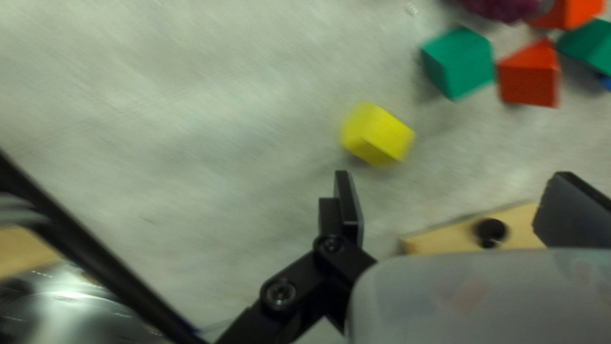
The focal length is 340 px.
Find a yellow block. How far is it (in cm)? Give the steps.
Position in the image: (377, 135)
Endpoints: (346, 118), (406, 154)
Apparent size = sqrt((406 - 346)^2 + (154 - 118)^2) = 70 px
True size ≈ 5.6 cm
Depth = focal length * true size / apparent size = 340 * 5.6 / 70 = 27.2 cm
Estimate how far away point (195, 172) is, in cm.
28.6
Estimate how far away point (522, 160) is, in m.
0.34
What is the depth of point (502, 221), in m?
0.34
